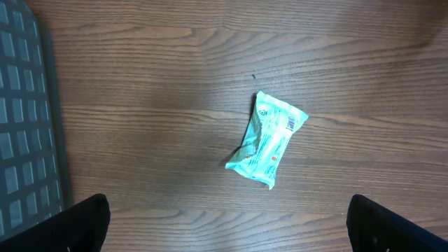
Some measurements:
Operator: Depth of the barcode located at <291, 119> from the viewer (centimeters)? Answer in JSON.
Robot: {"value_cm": 32.9}
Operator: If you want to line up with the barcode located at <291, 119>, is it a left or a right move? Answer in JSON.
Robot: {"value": "right"}
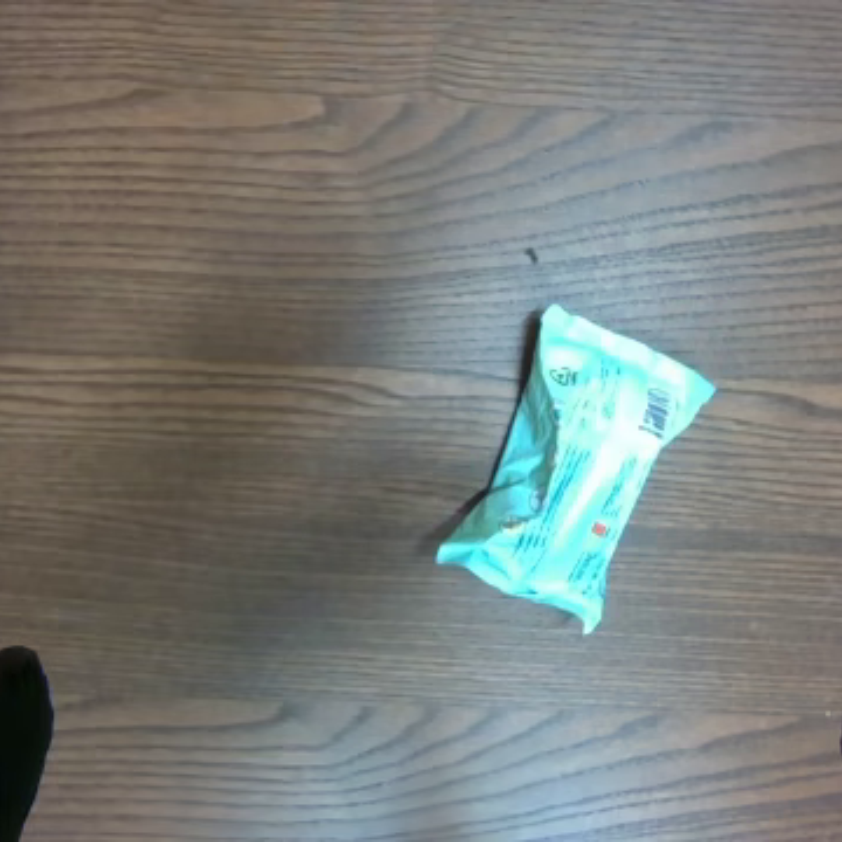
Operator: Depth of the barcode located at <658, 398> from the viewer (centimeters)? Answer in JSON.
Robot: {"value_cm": 33.1}
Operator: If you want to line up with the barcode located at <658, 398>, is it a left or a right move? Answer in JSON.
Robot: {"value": "right"}
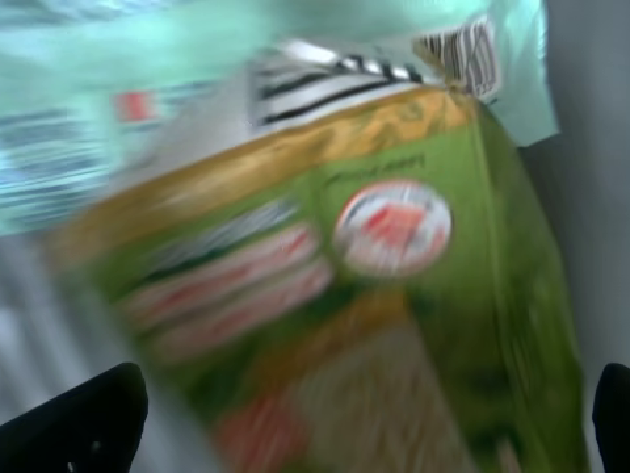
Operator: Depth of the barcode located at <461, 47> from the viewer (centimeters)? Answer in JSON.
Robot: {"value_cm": 7.9}
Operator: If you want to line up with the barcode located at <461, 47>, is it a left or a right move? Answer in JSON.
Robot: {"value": "right"}
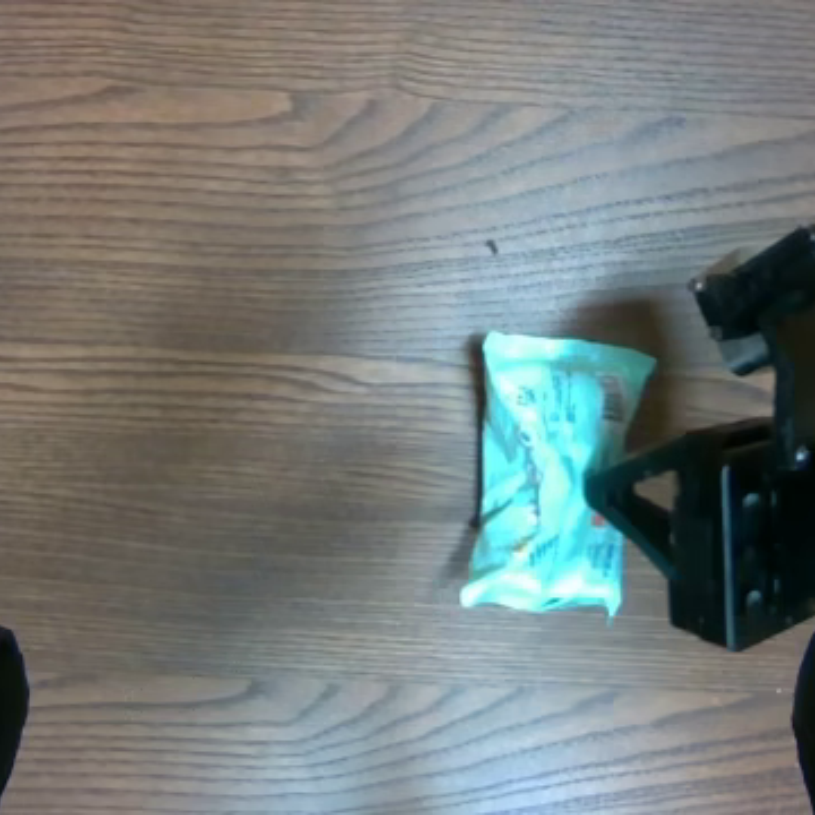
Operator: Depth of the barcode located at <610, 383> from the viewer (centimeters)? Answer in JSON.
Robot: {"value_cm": 33.5}
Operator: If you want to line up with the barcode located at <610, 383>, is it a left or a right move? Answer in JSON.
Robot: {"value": "right"}
